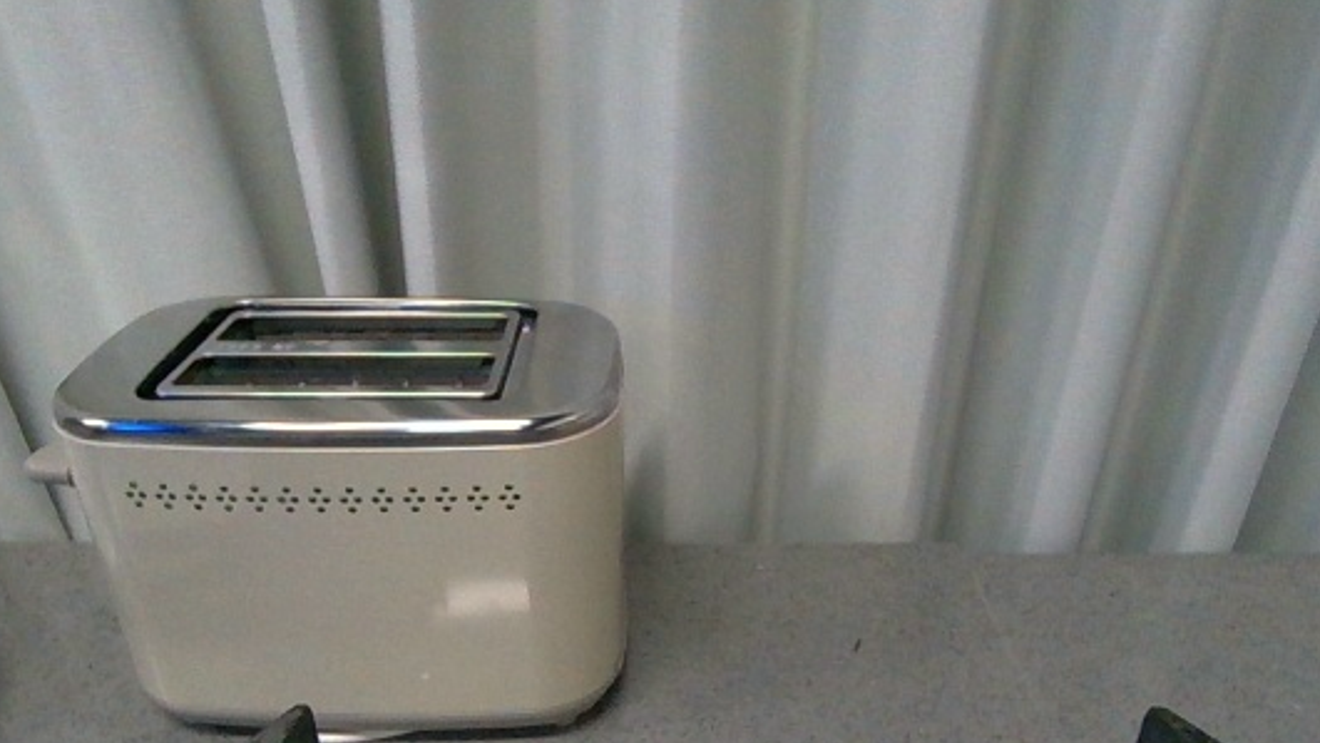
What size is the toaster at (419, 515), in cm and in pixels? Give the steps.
True span: about 23.4 cm
Endpoints: (88, 515), (620, 515)
Span in the image = 620 - 88 = 532 px
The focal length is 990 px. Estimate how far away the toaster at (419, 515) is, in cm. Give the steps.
Distance = focal length * true span / span in the image = 990 * 23.4 / 532 = 43.5 cm
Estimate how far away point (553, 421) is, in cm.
40.7
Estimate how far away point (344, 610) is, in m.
0.446
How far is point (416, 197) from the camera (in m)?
0.564
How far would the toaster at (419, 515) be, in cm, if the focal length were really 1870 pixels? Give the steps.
Distance = focal length * true span / span in the image = 1870 * 23.4 / 532 = 82.3 cm
